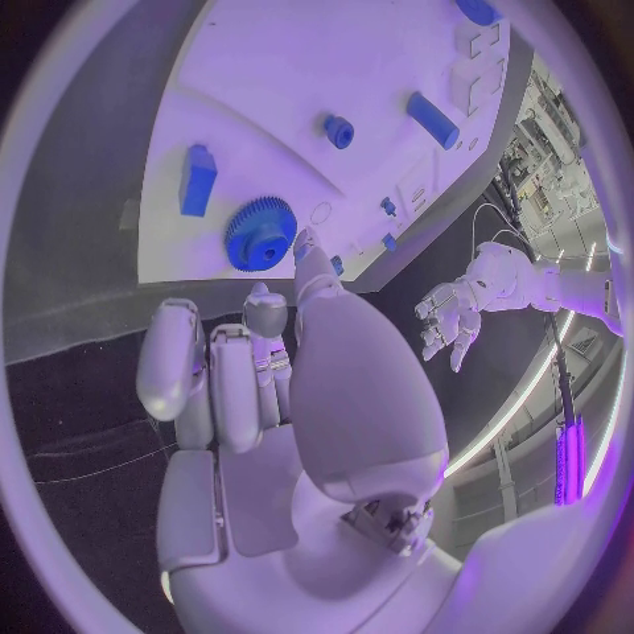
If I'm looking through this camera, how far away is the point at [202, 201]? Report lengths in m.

0.07 m

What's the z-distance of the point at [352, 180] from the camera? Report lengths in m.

0.13 m

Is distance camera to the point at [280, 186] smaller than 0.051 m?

No

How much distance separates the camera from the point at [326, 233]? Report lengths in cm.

20 cm

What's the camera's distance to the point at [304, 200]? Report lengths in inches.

5 in

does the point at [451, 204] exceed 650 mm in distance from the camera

No

